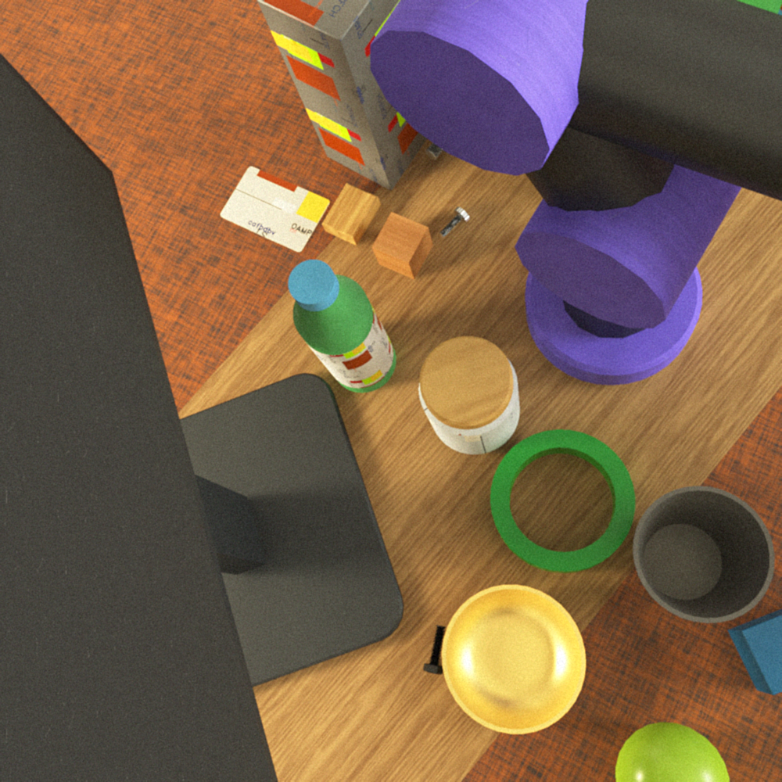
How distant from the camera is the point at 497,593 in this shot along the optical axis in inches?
23.77

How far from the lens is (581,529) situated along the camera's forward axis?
62.7 centimetres

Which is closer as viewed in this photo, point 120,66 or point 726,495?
point 726,495

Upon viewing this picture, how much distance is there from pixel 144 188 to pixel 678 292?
49.9cm

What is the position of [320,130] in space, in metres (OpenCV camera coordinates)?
(-0.059, -0.216, 0.700)

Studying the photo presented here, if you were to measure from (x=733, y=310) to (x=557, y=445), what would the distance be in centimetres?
17.7

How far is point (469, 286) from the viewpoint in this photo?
69.1cm

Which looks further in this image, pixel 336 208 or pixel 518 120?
pixel 336 208

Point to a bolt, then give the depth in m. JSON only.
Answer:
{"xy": [457, 218], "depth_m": 0.699}

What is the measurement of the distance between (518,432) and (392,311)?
0.14 metres

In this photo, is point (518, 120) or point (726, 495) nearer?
point (518, 120)

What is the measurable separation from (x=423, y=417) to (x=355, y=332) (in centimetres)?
12.8

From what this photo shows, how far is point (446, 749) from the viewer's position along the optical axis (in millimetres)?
602

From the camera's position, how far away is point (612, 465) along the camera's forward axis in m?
0.61

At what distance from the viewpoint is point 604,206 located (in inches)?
17.98

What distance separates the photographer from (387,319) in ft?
2.28

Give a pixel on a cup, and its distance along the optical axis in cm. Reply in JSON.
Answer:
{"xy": [704, 554], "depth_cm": 60.4}

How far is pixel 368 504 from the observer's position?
0.65 metres

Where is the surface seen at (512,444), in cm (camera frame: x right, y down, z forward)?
(9.4, 4.1, 65.2)
